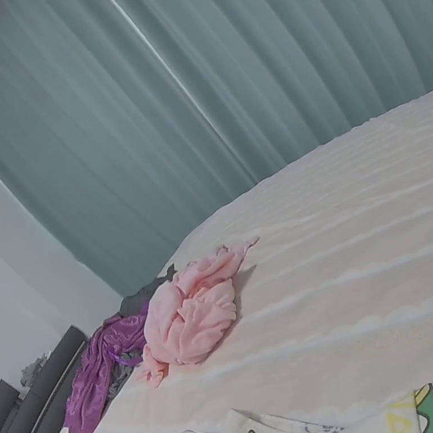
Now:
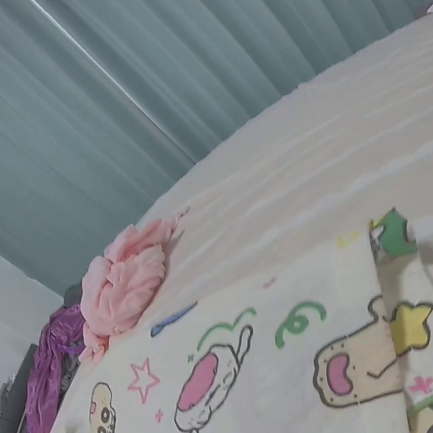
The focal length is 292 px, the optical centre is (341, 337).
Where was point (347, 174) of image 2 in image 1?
out of view
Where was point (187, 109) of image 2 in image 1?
[255, 125]
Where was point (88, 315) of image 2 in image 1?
[151, 341]
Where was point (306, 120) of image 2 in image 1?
[390, 173]
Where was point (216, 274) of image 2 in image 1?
[305, 346]
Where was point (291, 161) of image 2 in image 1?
[382, 227]
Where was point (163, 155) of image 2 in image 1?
[227, 166]
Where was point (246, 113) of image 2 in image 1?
[312, 135]
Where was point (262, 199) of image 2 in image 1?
[351, 266]
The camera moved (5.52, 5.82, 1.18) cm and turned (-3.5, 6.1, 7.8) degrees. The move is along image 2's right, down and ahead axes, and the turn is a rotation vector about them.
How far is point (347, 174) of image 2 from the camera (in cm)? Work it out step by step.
In image 1: out of view, so can't triangulate
Estimated depth ≈ 22.7 cm
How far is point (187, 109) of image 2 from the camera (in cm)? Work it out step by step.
In image 1: (255, 125)
Lens distortion: too large to triangulate
Estimated depth ≈ 109.4 cm
